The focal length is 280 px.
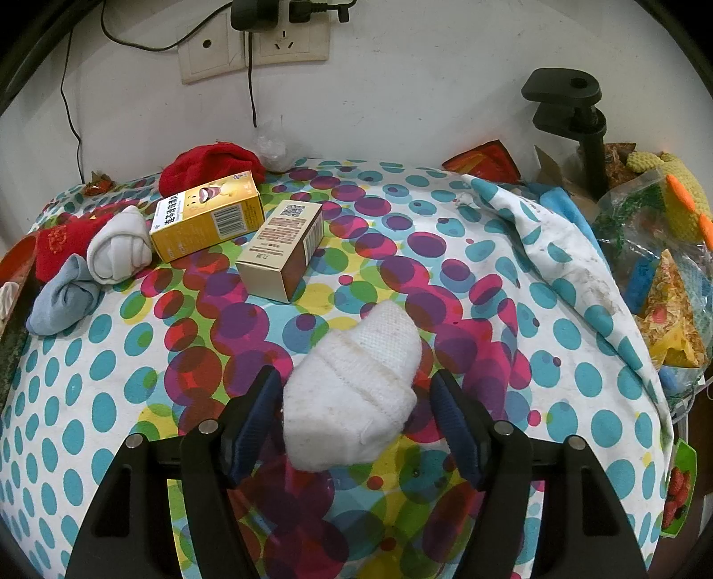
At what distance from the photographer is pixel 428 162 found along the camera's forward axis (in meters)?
0.268

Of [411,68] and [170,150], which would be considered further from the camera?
[170,150]

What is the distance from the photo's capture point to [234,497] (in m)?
0.085

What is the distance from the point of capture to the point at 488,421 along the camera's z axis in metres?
0.075

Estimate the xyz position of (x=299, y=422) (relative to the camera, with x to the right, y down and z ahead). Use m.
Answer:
(-0.018, 0.038, 0.080)

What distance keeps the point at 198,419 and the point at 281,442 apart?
1.69 inches

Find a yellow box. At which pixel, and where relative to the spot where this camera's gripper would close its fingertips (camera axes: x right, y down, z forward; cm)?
(209, 218), offset (-10.1, -9.3, 3.3)

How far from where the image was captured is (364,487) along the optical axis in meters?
0.092

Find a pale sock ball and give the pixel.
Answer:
(118,251)

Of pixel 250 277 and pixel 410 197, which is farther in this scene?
pixel 410 197

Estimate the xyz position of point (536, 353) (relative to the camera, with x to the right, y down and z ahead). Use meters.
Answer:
(0.105, 0.030, 0.132)

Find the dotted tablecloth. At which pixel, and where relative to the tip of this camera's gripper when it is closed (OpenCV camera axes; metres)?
(556,338), offset (0.125, -0.014, 0.009)

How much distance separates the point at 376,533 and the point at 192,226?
0.203m

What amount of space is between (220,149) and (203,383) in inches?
7.12

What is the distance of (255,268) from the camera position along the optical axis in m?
0.131

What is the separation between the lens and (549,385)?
0.119 m

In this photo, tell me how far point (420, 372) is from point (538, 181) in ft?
0.966

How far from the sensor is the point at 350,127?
244mm

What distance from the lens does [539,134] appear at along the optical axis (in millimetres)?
212

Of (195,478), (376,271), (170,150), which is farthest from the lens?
(170,150)

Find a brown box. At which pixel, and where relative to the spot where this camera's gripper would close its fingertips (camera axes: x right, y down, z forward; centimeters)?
(280, 249), offset (-4.0, -6.4, 0.7)

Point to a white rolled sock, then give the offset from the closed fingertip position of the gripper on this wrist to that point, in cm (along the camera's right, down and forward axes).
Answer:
(351, 401), offset (-0.2, -0.5, -4.6)

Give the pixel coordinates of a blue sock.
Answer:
(62, 298)
